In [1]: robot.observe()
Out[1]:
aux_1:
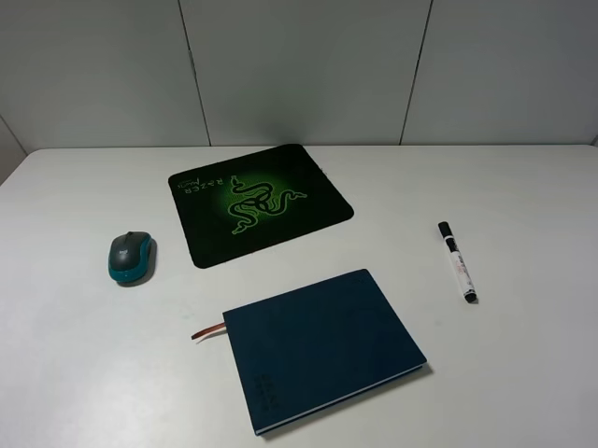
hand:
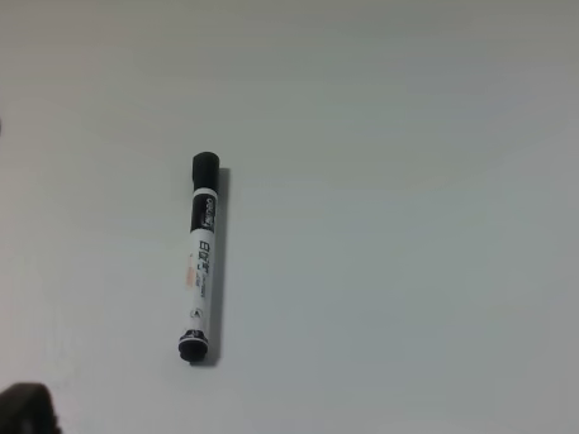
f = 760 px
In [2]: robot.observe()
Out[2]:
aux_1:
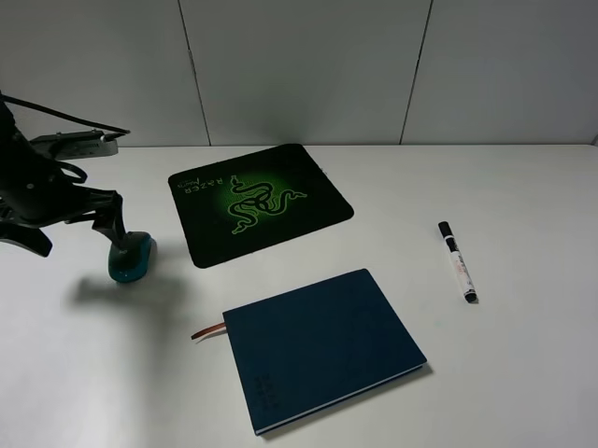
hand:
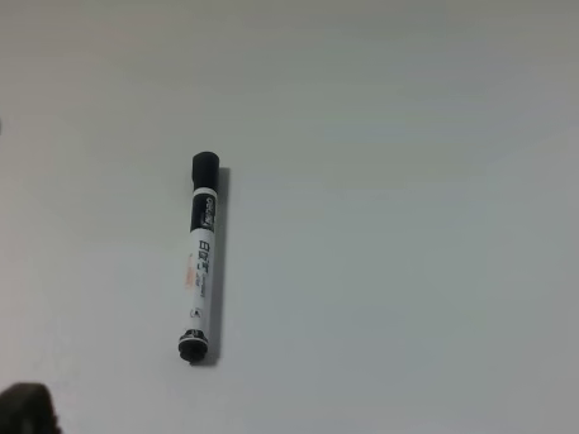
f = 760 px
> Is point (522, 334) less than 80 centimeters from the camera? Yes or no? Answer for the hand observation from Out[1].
Yes.
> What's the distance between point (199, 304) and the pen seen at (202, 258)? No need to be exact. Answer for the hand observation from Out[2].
3 centimeters.
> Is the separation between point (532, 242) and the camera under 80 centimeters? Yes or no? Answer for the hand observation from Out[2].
Yes.
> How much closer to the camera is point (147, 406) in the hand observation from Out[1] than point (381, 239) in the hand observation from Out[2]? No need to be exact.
6 centimeters.
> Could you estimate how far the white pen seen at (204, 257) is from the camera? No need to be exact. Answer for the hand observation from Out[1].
43 centimeters.
